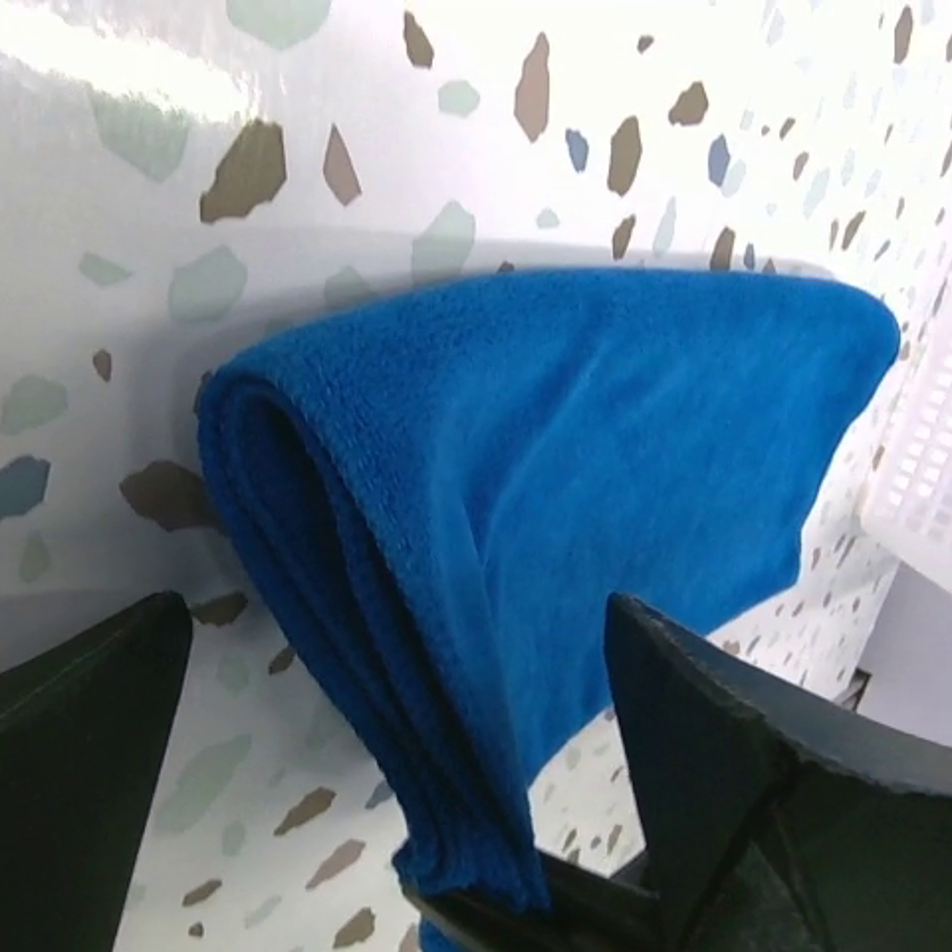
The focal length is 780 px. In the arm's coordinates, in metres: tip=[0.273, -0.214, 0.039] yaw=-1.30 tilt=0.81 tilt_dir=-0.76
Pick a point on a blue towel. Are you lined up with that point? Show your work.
Blue towel: at (465, 461)
Spot straight below the gripper: (392, 610)
Gap right in the image ~ 0.030 m
Gap up in the image ~ 0.018 m
Image right, in the arm's axes = (cos(yaw), sin(yaw)) = (cos(-1.30), sin(-1.30)) = (0.267, -0.964)
Image up, in the arm's axes = (-sin(yaw), cos(yaw)) = (0.964, 0.267)
Move = gap right * image right + gap up * image up = 0.030 * (0.267, -0.964) + 0.018 * (0.964, 0.267) = (0.025, -0.024) m
Target = tip + move = (0.273, -0.214) + (0.025, -0.024) = (0.298, -0.238) m
Distance to move = sqrt(0.025**2 + (-0.024)**2) = 0.035 m
Lined up (within 0.02 m)? 0.035 >= 0.02, so no
